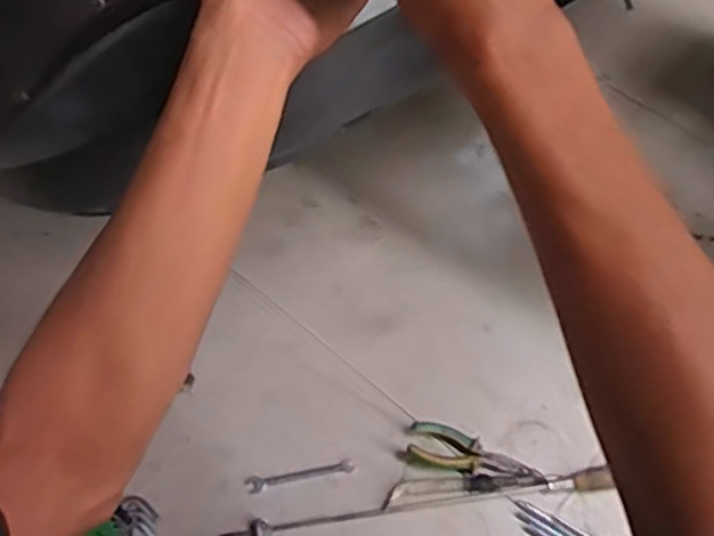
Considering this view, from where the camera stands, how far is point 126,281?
1.246 feet

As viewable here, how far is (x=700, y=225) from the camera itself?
1.02 meters

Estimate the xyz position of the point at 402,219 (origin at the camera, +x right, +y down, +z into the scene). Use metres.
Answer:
(0.065, -0.069, 1.055)

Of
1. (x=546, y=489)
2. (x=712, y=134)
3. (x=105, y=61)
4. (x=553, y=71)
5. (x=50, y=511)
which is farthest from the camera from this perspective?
(x=712, y=134)

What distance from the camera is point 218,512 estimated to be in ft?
2.85

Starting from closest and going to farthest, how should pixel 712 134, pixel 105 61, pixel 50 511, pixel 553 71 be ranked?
1. pixel 553 71
2. pixel 50 511
3. pixel 105 61
4. pixel 712 134

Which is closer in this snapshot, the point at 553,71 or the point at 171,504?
the point at 553,71

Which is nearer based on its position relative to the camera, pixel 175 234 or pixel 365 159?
pixel 175 234

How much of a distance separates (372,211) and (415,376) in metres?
0.25

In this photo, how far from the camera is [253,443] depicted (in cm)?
91.6

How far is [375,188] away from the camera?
3.478 feet

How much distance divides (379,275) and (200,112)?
657mm

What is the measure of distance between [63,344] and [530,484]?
2.098ft

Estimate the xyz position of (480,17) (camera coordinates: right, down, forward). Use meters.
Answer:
(0.054, -0.109, 0.321)

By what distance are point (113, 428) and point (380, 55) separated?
32.1 cm

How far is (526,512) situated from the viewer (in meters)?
0.85

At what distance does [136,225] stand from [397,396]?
1.991 ft

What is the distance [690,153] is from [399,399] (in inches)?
22.49

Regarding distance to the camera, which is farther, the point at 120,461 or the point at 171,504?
the point at 171,504

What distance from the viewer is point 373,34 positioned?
1.721 feet

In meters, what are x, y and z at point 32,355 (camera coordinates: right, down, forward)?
(-0.170, 0.046, 0.387)

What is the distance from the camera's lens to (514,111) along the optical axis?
0.31 m

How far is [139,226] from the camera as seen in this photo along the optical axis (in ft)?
1.24
